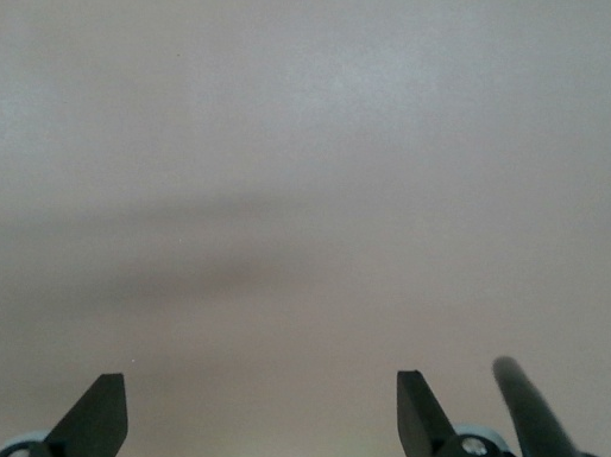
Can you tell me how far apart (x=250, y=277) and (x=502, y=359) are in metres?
0.394

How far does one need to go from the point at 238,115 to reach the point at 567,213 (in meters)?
0.479

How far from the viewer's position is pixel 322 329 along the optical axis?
2.235ft

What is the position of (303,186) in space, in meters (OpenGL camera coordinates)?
(-0.003, 0.058, -0.637)

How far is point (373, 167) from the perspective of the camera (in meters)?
0.634

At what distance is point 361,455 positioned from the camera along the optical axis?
724 mm

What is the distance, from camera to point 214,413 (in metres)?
0.703

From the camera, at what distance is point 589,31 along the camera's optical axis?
60.1 centimetres

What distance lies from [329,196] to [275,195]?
0.076 meters

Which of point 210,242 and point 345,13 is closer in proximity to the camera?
point 345,13

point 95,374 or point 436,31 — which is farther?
point 95,374

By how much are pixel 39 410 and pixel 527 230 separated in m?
0.769

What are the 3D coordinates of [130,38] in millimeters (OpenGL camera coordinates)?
(-232, 252, -590)

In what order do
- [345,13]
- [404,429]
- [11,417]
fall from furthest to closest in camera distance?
[11,417] > [345,13] > [404,429]

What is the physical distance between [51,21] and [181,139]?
227mm

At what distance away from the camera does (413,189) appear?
642mm

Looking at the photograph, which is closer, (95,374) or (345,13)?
(345,13)

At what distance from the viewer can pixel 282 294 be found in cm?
66.9

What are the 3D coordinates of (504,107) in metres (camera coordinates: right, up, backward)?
(0.269, 0.164, -0.620)

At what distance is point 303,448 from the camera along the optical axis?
2.360 feet

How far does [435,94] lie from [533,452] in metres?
0.507

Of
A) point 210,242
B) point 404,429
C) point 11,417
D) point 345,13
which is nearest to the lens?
point 404,429

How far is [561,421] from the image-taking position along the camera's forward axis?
719mm
